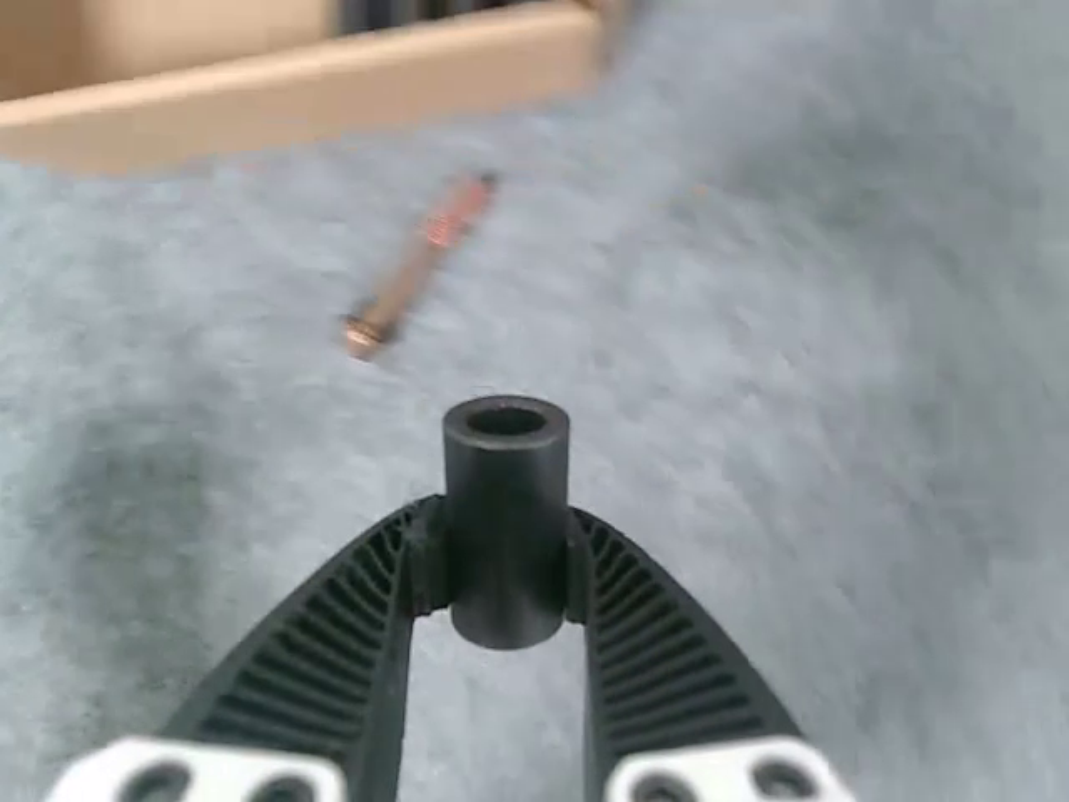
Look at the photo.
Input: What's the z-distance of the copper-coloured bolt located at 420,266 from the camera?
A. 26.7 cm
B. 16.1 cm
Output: A.
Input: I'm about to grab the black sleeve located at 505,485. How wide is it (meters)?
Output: 0.020 m
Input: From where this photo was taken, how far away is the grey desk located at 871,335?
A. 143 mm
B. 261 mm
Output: B.
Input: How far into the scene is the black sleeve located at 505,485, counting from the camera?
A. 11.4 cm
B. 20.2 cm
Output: A.
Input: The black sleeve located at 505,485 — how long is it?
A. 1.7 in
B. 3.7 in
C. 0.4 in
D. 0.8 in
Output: A.
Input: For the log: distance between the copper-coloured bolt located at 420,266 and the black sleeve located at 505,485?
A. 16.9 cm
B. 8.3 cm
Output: A.
